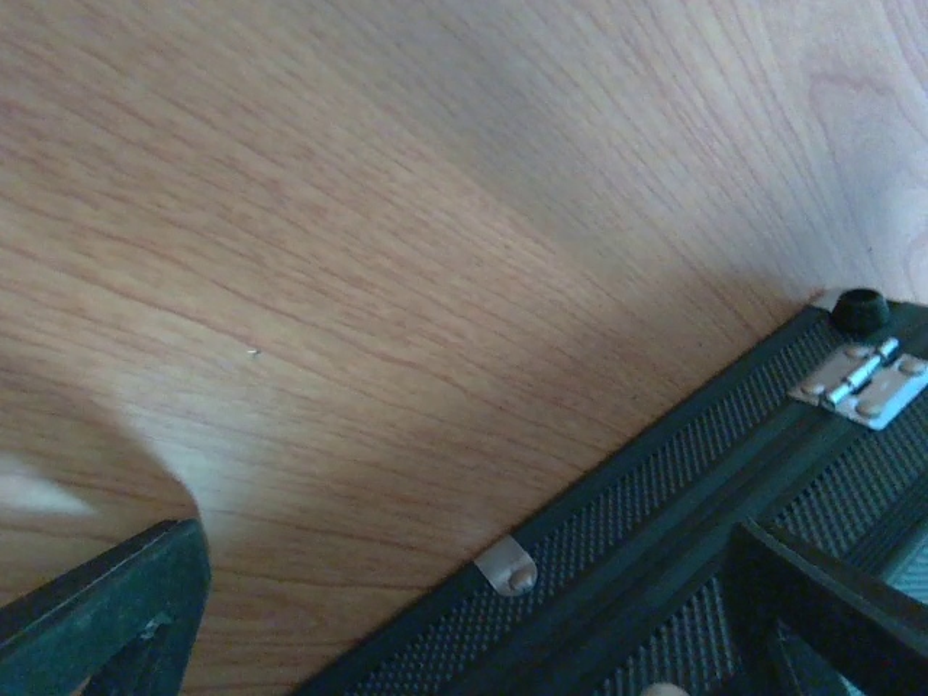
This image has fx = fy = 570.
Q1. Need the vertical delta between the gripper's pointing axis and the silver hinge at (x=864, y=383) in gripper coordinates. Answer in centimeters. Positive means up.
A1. 0.4

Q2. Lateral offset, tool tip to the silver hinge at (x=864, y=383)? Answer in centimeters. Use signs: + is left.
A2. -10.2

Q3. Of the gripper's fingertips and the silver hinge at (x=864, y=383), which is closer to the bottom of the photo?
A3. the gripper's fingertips

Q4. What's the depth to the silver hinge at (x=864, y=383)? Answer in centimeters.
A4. 14.2

